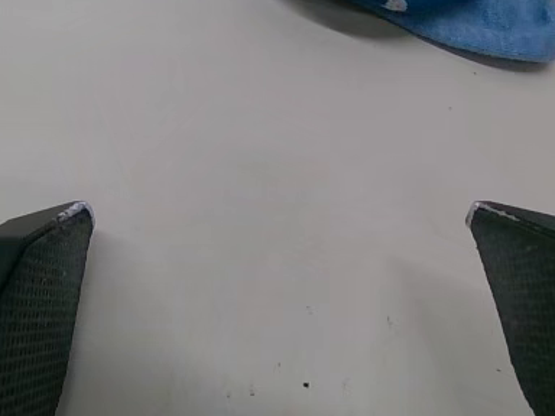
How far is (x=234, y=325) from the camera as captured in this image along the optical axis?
10.6 centimetres

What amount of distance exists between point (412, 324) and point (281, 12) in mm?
105

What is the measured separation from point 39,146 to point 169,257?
0.036 meters

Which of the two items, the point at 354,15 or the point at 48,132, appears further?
the point at 354,15

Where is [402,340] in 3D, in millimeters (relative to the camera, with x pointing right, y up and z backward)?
(25, -26, -116)

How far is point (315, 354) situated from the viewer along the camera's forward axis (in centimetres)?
10.9

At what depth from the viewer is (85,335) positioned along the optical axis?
95mm

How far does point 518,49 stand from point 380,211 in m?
0.101

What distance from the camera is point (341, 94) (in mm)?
159

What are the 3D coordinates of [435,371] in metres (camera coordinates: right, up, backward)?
(0.031, -0.032, -0.114)

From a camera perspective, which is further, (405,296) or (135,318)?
(405,296)

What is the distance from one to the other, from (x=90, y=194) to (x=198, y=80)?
0.152 ft

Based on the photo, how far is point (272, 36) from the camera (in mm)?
165

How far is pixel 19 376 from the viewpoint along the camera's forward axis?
2.73 inches

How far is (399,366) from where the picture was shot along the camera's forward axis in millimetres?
113

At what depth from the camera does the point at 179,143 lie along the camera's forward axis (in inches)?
4.97

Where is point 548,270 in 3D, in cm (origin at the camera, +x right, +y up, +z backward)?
(3.8, -0.9, -8.2)

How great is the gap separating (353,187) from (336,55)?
0.174 feet

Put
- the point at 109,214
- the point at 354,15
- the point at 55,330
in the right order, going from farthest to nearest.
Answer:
the point at 354,15, the point at 109,214, the point at 55,330

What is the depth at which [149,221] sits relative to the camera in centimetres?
11.2

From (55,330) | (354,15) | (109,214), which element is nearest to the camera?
(55,330)

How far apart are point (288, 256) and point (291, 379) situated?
0.084 feet

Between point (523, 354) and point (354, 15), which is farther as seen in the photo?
point (354, 15)
